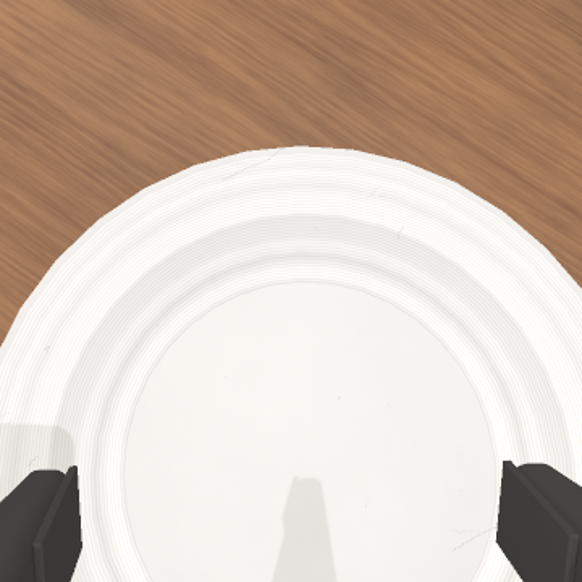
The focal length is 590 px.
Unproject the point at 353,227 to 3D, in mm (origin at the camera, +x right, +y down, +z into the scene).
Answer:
(25, -26, 240)

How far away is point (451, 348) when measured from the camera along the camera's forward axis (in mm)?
245

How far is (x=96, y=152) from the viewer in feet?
0.79

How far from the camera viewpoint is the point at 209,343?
23.2 cm

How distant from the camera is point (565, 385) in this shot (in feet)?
0.78

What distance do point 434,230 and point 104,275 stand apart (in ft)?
0.43

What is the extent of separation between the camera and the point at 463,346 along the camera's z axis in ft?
0.80

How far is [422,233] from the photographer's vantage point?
0.791ft

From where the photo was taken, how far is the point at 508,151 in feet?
0.88

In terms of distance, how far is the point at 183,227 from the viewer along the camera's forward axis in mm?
226

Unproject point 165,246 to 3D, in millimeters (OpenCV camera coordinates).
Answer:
(-49, -18, 225)

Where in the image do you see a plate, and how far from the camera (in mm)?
(306, 443), 231 mm
